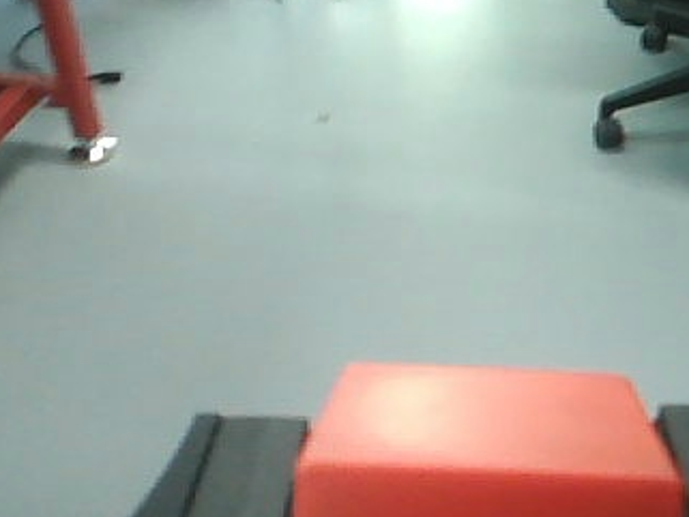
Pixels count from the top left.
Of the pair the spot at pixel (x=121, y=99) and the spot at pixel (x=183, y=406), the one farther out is the spot at pixel (x=121, y=99).
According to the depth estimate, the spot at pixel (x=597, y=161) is 1.8 m from the camera.
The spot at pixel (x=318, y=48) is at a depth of 2.2 m.
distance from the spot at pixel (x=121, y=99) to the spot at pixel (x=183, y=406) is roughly 0.8 m
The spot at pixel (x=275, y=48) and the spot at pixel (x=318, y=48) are 0.1 m apart.
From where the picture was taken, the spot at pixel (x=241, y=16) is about 2.3 m away.
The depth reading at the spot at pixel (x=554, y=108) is 1.9 m.
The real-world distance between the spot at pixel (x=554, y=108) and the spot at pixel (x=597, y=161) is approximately 0.2 m.
